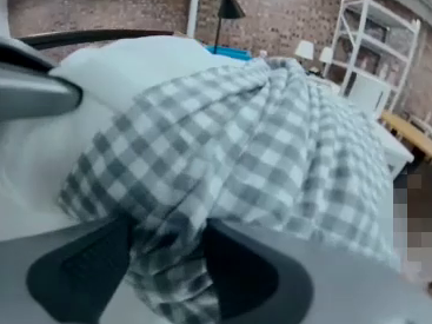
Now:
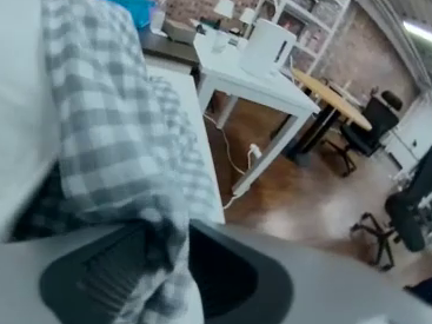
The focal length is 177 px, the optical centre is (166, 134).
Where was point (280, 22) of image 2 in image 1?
[359, 58]
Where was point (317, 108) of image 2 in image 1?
[410, 156]
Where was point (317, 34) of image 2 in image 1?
[394, 66]
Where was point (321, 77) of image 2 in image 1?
[402, 111]
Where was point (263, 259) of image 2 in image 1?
on the gripper
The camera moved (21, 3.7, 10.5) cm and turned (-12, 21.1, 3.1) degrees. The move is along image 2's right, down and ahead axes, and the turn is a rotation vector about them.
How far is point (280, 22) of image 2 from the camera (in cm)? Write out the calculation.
Same point in image 1: (359, 58)
Lens distortion: too large to triangulate
Depth by eye: about 218.9 cm
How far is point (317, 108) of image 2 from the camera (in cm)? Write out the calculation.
Same point in image 1: (410, 156)
Lens distortion: too large to triangulate
Depth by eye: about 68.2 cm
